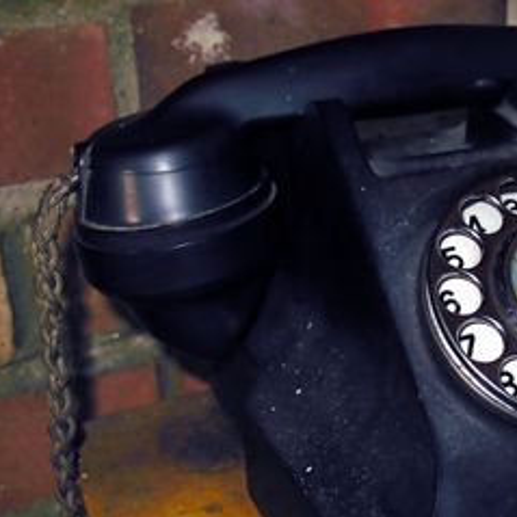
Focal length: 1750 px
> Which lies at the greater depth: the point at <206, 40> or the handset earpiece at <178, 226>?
The point at <206, 40>.
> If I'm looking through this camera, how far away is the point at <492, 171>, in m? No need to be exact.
Approximately 0.55 meters.
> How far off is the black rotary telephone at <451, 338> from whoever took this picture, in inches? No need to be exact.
Approximately 20 inches.
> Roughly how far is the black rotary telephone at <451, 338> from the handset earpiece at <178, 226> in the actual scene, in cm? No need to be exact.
Approximately 9 centimeters.
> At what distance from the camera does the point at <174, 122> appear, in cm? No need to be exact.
Approximately 53 centimeters.
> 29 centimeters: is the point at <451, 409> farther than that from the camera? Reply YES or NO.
YES.
